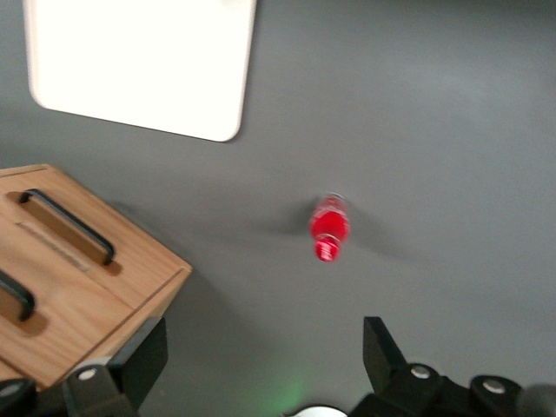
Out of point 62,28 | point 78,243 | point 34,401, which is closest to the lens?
point 34,401

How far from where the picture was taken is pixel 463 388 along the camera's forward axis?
0.309 ft

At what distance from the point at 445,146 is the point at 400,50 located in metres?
0.16

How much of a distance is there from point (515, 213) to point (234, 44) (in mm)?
519

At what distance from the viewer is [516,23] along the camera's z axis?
1.508 ft

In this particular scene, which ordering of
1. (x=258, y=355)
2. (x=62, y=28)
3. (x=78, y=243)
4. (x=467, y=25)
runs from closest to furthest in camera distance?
(x=467, y=25)
(x=78, y=243)
(x=62, y=28)
(x=258, y=355)

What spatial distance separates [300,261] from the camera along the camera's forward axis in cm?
61.2

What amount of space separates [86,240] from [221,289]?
0.833ft

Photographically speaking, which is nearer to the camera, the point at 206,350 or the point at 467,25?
the point at 467,25

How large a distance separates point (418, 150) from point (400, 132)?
0.04 m

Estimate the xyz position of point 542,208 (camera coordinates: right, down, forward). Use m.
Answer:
(0.409, 0.000, 0.520)

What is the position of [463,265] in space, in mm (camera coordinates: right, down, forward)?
(308, 96, 565)

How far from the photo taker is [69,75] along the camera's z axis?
57.9cm

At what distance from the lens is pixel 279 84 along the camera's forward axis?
0.53 m

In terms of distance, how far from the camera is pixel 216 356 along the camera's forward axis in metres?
0.70

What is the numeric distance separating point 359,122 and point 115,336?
0.47 meters

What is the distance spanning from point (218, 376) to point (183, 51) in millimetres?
643

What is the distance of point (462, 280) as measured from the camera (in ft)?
1.88

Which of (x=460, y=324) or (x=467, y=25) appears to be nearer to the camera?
(x=467, y=25)

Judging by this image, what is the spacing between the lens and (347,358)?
65.3 centimetres

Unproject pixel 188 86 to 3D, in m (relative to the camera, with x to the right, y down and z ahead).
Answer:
(-0.154, -0.203, 0.552)

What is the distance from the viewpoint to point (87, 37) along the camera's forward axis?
55.6 centimetres
